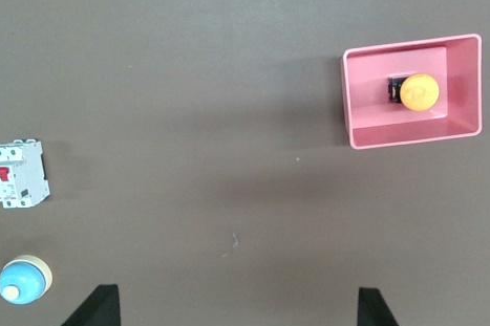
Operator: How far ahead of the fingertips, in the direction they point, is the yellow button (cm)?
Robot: The yellow button: 26.7 cm.
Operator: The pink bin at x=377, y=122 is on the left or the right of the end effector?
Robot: That's right.
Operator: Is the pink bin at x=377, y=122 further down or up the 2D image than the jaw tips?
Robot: In the 2D image, the pink bin at x=377, y=122 appears further up.
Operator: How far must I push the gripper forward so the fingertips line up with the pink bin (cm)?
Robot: Estimated 35.3 cm.
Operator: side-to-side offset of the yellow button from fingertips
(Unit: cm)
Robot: Maybe 16.9 cm to the right.
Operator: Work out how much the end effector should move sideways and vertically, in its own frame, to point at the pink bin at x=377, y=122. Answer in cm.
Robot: Shift 15.0 cm to the right and 5.5 cm up.
